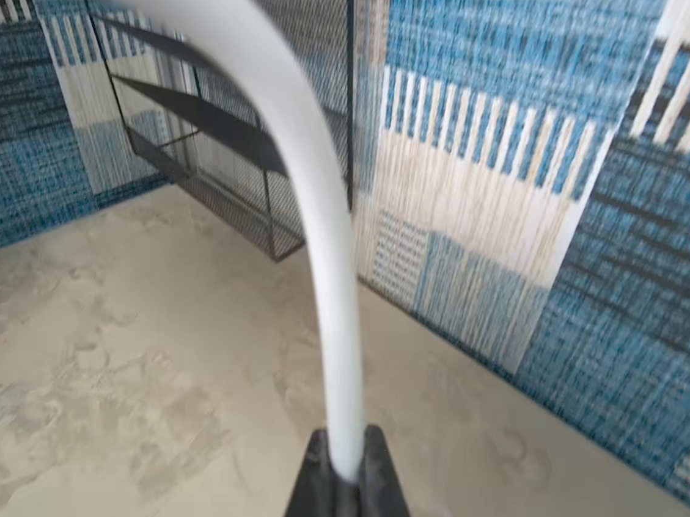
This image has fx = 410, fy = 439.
- does the surface at x=24, y=210 sit further than 30 cm away from the lens
Return a boolean.
- true
- If you measured straight from the surface at x=156, y=246 to the surface at x=183, y=354 with a ruler, what would you get?
- 19.4 cm
- What's the straight distance from the surface at x=258, y=475 over to the surface at x=136, y=464?
- 10.3 cm
- How far is the surface at x=24, y=210 to the surface at x=498, y=114?
- 67.9 cm
- closer to camera: the surface at x=258, y=475 or the surface at x=195, y=343?
- the surface at x=258, y=475
- distance from camera to the surface at x=498, y=114?
- 34.8 cm
